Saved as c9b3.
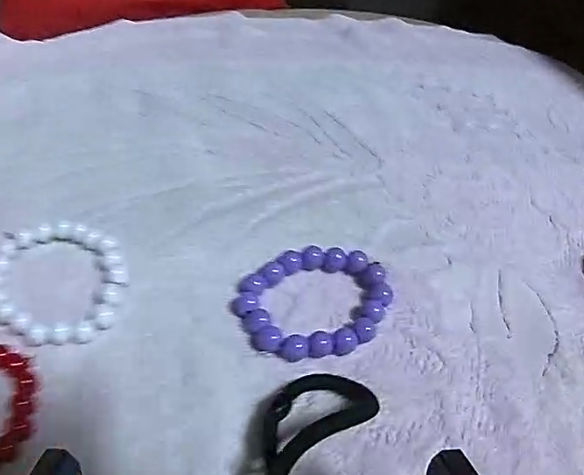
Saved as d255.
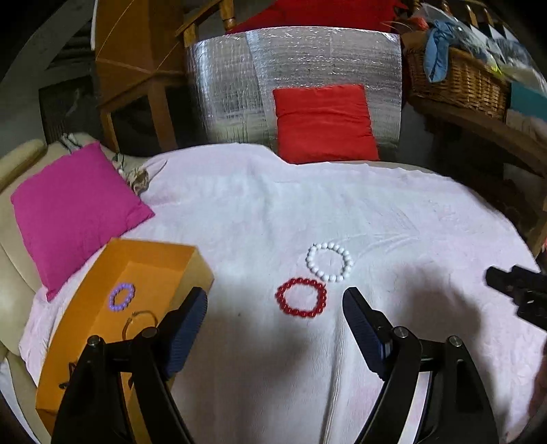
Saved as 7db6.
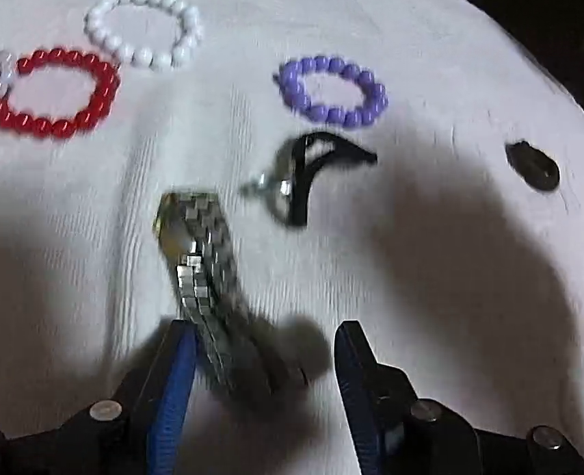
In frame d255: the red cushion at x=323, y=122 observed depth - 72 cm.
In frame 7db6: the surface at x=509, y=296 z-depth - 18 cm.
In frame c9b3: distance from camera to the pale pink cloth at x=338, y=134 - 33 cm.
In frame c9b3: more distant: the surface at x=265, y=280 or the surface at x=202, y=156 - The surface at x=202, y=156.
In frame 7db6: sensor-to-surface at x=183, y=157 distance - 16 cm.
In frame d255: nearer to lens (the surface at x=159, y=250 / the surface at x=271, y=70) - The surface at x=159, y=250.
